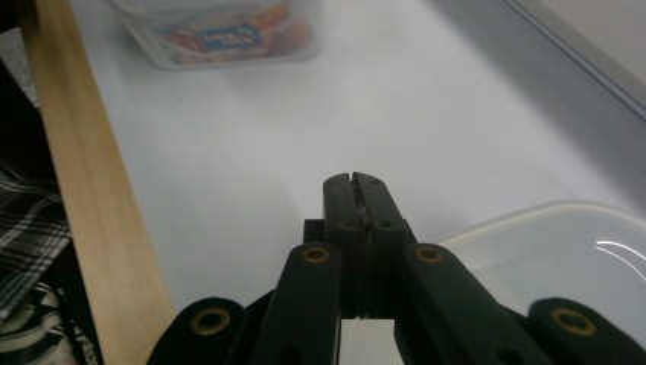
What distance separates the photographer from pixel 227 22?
0.175 metres

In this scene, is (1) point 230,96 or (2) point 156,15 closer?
(2) point 156,15

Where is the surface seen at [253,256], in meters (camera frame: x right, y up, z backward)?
(-0.035, -0.037, -0.167)

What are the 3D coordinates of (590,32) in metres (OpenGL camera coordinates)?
(0.151, 0.084, -0.185)

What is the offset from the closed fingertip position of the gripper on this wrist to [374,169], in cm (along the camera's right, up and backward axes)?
(1.9, 1.3, -6.7)

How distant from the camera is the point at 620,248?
15.6 cm

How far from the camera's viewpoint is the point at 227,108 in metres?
0.201

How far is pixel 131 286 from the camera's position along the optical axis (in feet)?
0.570

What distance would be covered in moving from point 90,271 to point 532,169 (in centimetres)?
24.5

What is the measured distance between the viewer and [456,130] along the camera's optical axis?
18.6cm

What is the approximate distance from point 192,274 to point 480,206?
0.150 meters

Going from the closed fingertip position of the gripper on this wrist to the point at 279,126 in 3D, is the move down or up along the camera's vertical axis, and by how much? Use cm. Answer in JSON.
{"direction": "up", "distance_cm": 3.9}

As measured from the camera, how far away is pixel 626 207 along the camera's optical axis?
163 millimetres

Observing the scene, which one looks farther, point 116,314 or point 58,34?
point 58,34

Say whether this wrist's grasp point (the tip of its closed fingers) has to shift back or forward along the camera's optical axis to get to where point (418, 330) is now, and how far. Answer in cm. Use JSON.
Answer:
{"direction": "back", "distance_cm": 5.3}

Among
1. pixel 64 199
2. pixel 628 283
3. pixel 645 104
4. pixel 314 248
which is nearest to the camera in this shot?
pixel 314 248

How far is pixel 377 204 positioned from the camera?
89 mm

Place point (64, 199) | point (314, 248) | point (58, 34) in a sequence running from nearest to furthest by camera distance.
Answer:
point (314, 248) < point (64, 199) < point (58, 34)

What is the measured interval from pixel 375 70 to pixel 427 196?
3.40 inches

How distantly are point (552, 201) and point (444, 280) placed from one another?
0.141m

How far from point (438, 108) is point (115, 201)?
0.648 ft

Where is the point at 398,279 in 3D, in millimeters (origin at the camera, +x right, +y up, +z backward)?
(16, -21, -72)

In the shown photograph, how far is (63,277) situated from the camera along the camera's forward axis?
22.6 centimetres

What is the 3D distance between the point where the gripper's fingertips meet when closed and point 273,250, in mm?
70

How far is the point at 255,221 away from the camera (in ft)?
0.570

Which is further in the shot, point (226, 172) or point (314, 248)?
point (226, 172)

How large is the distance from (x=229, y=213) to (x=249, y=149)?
0.127 ft
